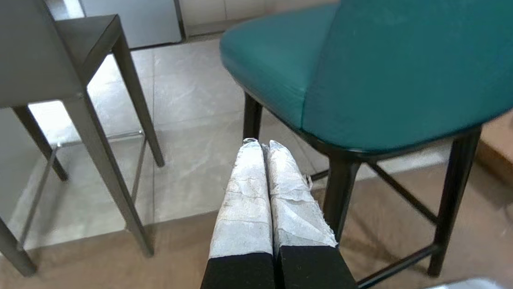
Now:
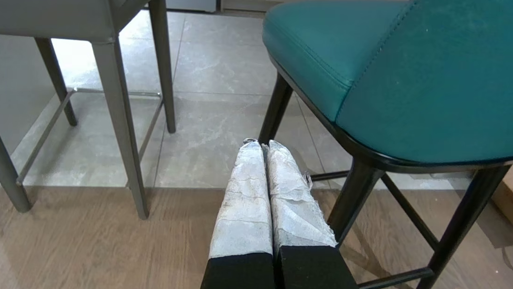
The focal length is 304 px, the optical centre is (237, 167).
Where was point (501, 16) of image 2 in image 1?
[413, 8]
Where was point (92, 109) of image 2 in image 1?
[80, 160]
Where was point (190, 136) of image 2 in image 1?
[180, 165]
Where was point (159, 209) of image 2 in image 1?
[162, 243]
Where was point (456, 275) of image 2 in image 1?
[464, 245]
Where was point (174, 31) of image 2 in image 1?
[146, 67]
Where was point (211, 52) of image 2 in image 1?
[184, 81]
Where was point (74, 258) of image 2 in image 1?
out of view
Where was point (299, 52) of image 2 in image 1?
[255, 70]
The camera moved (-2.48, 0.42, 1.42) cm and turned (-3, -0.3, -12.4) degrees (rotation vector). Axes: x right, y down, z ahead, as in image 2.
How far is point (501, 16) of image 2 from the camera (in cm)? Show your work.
Match in image 1: (413, 8)
Lens distortion: small
With the camera's turn undone = (413, 8) rotated by (3, 0.3, 12.4) degrees = (452, 30)
Disparity in x = 452 − 501 = -49 px
Pixels from centre = 452 − 237 = 215 px
Depth = (focal length × move right − pixels from centre × move ahead) ÷ disparity = (304 × (-2.48) − 215 × 1.42) ÷ (-49) = (-753.92 − 305.3) ÷ (-49) = -1059.22 ÷ (-49) = 21.6 cm
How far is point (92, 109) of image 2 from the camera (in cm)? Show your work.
Match in image 1: (80, 160)
Lens distortion: small
With the camera's turn undone = (80, 160) rotated by (3, 0.3, 12.4) degrees = (88, 111)
Disparity in x = 88 − 92 = -4 px, too small to triangulate
Estimated depth ≈ 125.5 cm
